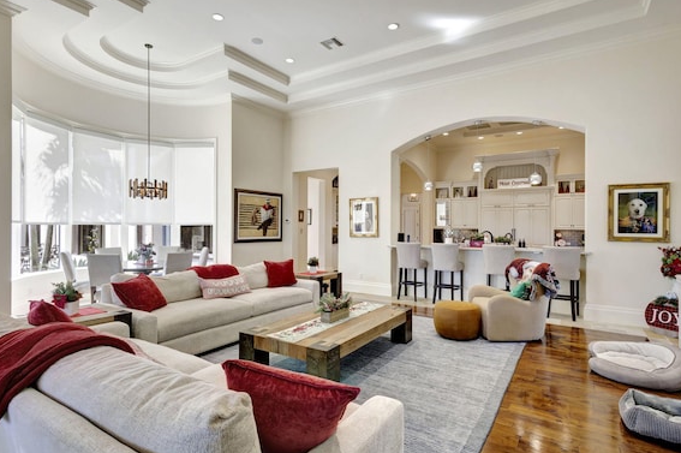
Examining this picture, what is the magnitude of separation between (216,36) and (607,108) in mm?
5535

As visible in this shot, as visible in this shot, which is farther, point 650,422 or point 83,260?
point 83,260

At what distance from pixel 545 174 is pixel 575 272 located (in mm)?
4404

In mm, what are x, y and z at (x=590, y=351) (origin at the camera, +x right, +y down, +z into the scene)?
(2488, 1242, 3604)

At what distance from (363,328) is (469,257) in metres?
3.37

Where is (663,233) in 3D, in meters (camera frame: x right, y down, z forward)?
(4.09, 0.09, 4.54)

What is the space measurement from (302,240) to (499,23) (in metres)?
5.89

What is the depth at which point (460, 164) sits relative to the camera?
9.85m

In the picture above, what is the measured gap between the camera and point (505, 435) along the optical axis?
240 centimetres

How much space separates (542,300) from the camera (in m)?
4.14

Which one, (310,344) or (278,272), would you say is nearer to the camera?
(310,344)

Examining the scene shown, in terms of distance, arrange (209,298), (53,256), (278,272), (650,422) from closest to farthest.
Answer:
1. (650,422)
2. (209,298)
3. (278,272)
4. (53,256)

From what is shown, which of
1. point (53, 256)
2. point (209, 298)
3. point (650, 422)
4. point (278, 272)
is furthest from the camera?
point (53, 256)

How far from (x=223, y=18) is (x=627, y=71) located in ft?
17.7

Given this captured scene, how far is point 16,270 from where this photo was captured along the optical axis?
5400mm

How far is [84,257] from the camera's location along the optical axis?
6.50 m

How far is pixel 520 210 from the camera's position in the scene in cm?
864

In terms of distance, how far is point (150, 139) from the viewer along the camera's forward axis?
7.11m

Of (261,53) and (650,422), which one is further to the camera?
(261,53)

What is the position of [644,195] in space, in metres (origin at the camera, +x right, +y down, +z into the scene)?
(3.95, -0.41, 4.66)

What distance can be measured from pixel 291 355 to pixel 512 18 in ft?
15.8

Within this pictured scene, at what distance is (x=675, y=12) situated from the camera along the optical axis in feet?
13.7

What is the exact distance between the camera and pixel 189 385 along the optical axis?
1.09 meters
